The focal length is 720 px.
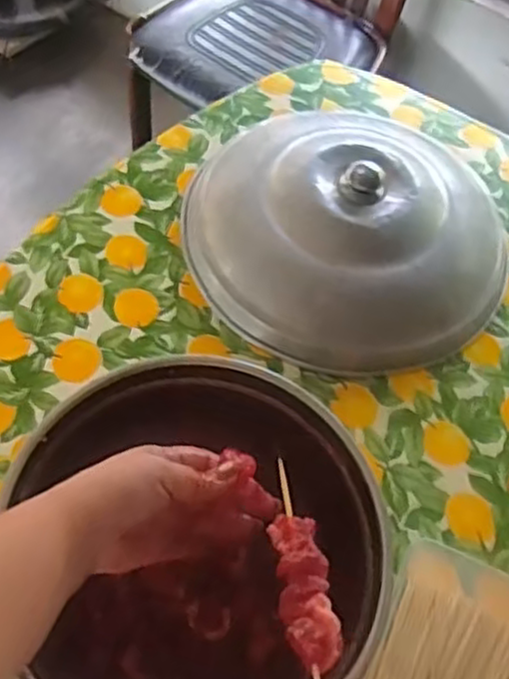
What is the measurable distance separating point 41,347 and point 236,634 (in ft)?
1.092

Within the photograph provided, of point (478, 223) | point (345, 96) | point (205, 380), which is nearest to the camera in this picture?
point (205, 380)

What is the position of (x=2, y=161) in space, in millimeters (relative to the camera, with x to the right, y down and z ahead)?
(-628, -444, 1759)

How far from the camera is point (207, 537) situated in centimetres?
55.0

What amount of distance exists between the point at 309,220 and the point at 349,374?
0.539ft

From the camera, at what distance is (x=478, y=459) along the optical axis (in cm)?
72.6

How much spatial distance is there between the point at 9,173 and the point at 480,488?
4.736 feet

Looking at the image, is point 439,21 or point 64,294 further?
point 439,21

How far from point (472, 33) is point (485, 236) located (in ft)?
2.894

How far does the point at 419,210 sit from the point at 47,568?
519mm

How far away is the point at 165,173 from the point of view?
0.854 m

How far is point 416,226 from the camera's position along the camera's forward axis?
0.744 metres

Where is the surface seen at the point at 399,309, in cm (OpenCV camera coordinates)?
(14.8, -3.2, 74.6)

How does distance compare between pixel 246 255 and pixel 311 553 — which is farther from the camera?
pixel 246 255

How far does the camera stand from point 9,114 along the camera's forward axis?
1830 millimetres

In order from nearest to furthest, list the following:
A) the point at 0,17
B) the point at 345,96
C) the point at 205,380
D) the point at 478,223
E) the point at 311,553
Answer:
the point at 311,553, the point at 205,380, the point at 478,223, the point at 345,96, the point at 0,17

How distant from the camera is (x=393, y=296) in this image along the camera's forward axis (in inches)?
29.19

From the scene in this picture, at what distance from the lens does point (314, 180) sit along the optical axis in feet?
2.512

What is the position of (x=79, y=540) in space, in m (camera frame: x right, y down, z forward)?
(-0.107, 0.122, 0.440)

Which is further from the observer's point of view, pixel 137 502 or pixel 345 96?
pixel 345 96

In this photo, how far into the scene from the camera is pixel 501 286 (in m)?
0.791

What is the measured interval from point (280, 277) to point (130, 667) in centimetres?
38.5

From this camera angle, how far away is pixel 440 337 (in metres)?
0.760
